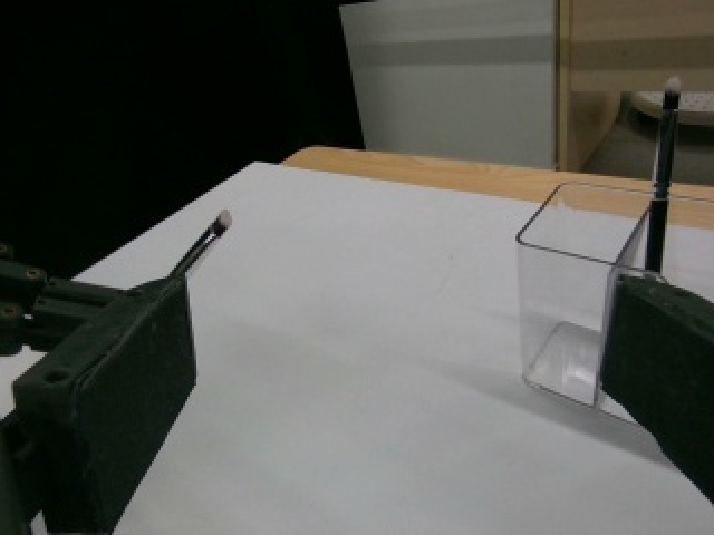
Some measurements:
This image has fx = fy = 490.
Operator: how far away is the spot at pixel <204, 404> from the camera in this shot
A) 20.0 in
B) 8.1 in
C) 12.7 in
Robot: C) 12.7 in
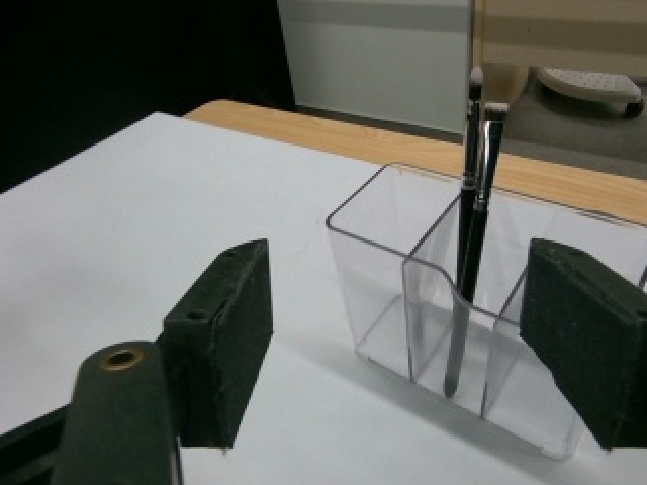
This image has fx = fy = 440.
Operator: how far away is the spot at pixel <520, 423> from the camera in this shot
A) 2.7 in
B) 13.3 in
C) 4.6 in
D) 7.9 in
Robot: D) 7.9 in
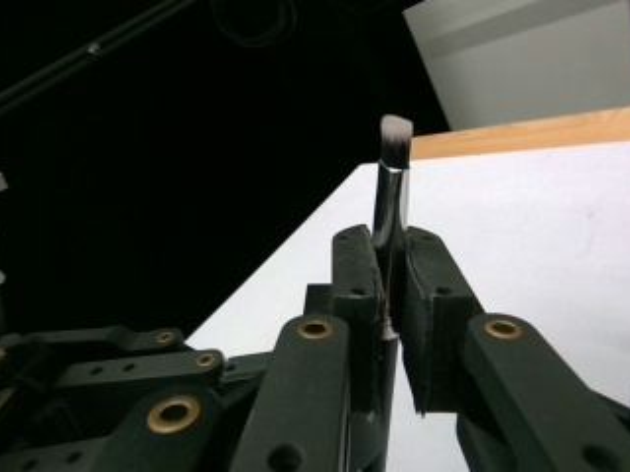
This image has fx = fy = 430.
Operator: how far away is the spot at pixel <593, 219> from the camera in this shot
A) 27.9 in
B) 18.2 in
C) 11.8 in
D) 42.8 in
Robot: C) 11.8 in
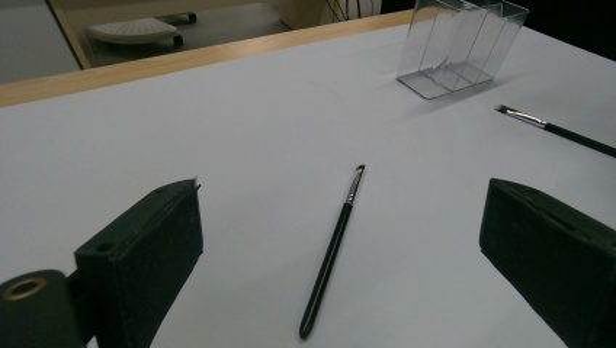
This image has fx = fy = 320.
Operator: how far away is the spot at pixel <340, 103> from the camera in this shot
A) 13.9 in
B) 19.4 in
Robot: A) 13.9 in
